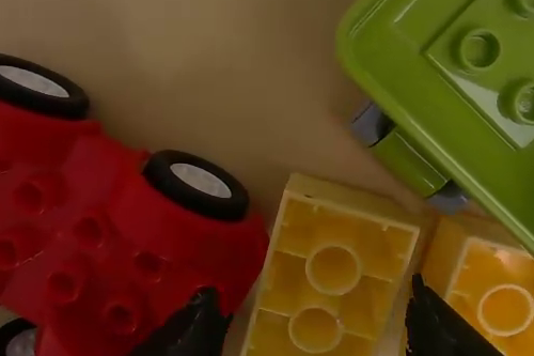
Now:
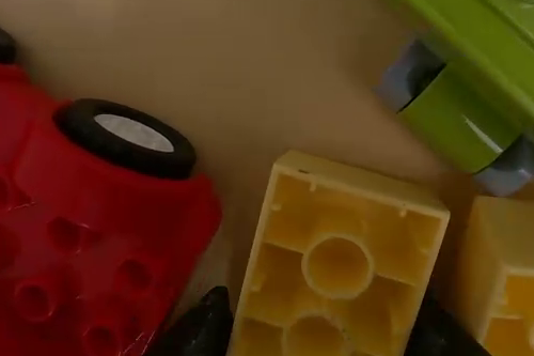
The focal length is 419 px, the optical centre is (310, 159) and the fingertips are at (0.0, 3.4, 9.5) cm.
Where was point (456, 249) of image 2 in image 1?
[424, 250]
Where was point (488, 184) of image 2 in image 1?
[439, 205]
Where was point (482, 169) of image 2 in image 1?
[432, 194]
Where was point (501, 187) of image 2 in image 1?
[449, 207]
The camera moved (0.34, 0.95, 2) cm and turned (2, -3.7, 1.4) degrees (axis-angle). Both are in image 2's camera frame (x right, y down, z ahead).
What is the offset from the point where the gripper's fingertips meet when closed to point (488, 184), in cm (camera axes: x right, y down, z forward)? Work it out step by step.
Match in image 1: (439, 205)
Lens distortion: small
Without the rotation = (439, 205) rotated by (-2, 3.7, -1.4) degrees = (471, 217)
Disparity in y = 217 - 184 = 33 px
Pixels from centre = 217 - 159 = 58 px
Depth = (focal length × move down - pixels from centre × move ahead) / disparity = (419 × 0.95 - 58 × 2) / 33 = (398.05 - 116) / 33 = 282.05 / 33 = 8.5 cm
Right of the camera = (x - centre x) × depth / focal length = (488 - 310) × 8.5 / 419 = 3.6 cm
Down from the camera = (y - centre y) × depth / focal length = (184 - 159) × 8.5 / 419 = 0.5 cm
Offset = (right, down, depth) - fingertips = (3.6, 0.5, 8.5) - (0.0, 3.4, 9.5) = (3.6, -2.9, -1.0) cm
Would closing now pinch that exact spot? no
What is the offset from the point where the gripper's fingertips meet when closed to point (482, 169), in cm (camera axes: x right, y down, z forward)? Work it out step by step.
Match in image 1: (432, 194)
Lens distortion: small
Without the rotation = (432, 194) rotated by (-2, 3.7, -1.4) degrees = (463, 206)
Disparity in y = 206 - 169 = 37 px
Pixels from centre = 206 - 159 = 47 px
Depth = (focal length × move down - pixels from centre × move ahead) / disparity = (419 × 0.95 - 47 × 2) / 37 = (398.05 - 94) / 37 = 304.05 / 37 = 8.2 cm
Right of the camera = (x - centre x) × depth / focal length = (482 - 310) × 8.2 / 419 = 3.4 cm
Down from the camera = (y - centre y) × depth / focal length = (169 - 159) × 8.2 / 419 = 0.2 cm
Offset = (right, down, depth) - fingertips = (3.4, 0.2, 8.2) - (0.0, 3.4, 9.5) = (3.4, -3.2, -1.3) cm
Would closing now pinch that exact spot? no
